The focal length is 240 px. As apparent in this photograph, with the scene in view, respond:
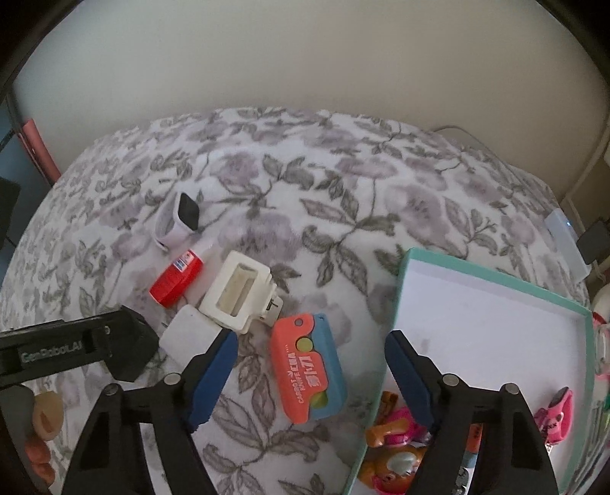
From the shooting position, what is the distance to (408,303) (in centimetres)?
17.2

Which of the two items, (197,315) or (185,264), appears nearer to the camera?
(197,315)

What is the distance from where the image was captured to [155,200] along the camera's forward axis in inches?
9.40

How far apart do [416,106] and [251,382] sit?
1.489 ft

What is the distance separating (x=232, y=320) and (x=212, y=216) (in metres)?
0.120

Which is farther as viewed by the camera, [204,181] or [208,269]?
[204,181]

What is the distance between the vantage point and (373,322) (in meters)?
0.169

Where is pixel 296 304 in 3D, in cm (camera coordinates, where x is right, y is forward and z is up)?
(-1.0, 17.8, -2.8)

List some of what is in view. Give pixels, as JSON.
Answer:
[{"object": "teal box", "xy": [403, 289]}]

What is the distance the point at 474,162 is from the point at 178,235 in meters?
0.408

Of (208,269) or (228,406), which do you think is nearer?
(228,406)

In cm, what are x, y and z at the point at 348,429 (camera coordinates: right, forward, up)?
(2.7, 13.2, -11.1)

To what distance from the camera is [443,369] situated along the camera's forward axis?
0.474 feet

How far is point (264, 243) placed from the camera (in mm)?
202

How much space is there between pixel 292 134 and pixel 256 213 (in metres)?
0.163

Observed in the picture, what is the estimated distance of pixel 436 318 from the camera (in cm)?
16.4

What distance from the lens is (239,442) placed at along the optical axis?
0.127 metres

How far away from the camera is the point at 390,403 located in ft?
0.404
